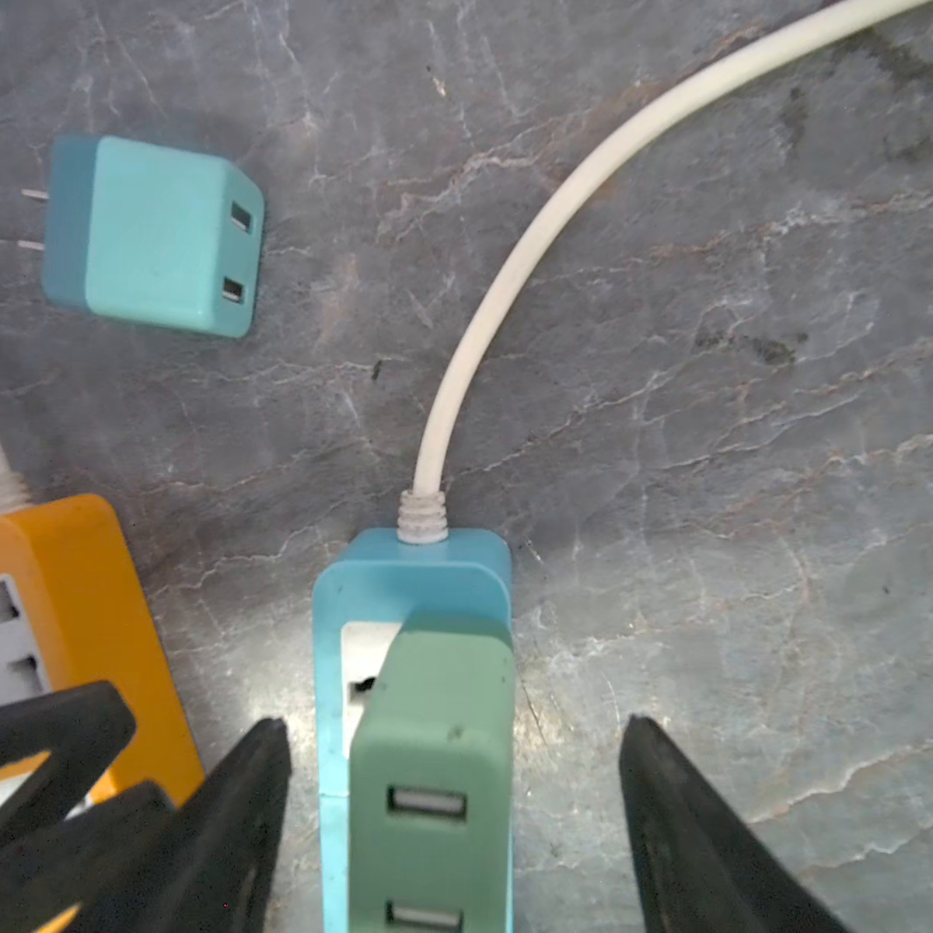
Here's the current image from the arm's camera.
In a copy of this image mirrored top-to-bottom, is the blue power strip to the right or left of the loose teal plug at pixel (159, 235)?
Right.
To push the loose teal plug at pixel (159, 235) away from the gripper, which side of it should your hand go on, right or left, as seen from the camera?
Right.
